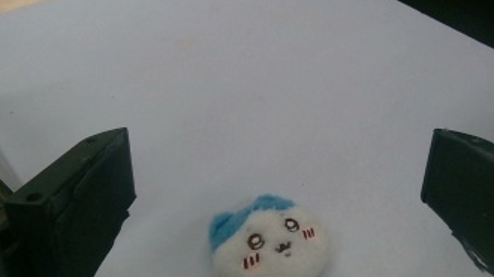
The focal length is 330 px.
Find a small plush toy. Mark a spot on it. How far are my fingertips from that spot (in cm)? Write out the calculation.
Where the fingertips would meet: pixel (273, 156), depth ≈ 11.2 cm
Small plush toy: pixel (268, 238), depth ≈ 15.8 cm
Forward = object depth - fingertip depth = 15.8 - 11.2 = 4.6 cm
Right of the fingertips ≈ 0.2 cm
Down from the fingertips ≈ 4.3 cm
Total distance = √(forward² + right² + down²) = √(4.6² + 0.2² + 4.3²) = 6.3 cm
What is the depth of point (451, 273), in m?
0.188
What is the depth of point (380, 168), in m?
0.231
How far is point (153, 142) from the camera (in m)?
0.226
